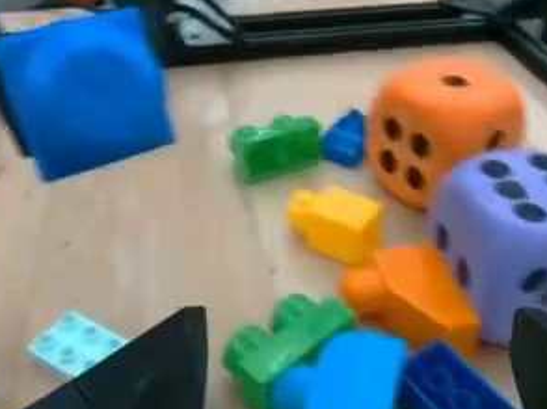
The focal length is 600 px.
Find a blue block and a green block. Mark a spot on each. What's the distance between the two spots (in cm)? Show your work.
Blue block: at (77, 65), depth ≈ 10.9 cm
Green block: at (276, 149), depth ≈ 43.7 cm
Offset across the image ≈ 3.5 cm
Depth offset = 43.7 − 10.9 = 32.8 cm
Total distance = √(offset across the image² + depth offset²) = √(3.5² + 32.8²) = 33.0 cm
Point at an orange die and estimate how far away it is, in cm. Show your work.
Position in the image: (445, 112)
Edges: (370, 168), (503, 76)
Size in pixels = √((503 − 370)² + (168 − 76)²) = 162 px
Actual size ≈ 10.7 cm
Depth = focal length × actual size / size in pixels = 600 × 10.7 / 162 = 39.6 cm
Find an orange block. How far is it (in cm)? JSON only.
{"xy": [400, 290], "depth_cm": 31.6}
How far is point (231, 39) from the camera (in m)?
0.588
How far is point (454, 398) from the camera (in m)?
0.278
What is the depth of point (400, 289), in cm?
31.7
